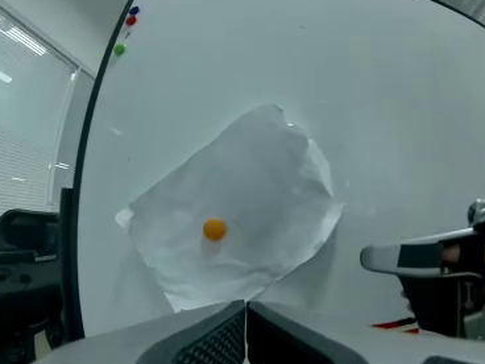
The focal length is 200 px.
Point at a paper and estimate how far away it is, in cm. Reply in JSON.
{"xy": [245, 197], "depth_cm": 26.5}
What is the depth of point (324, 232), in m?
0.25
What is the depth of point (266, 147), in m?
0.26
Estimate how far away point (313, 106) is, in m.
0.28
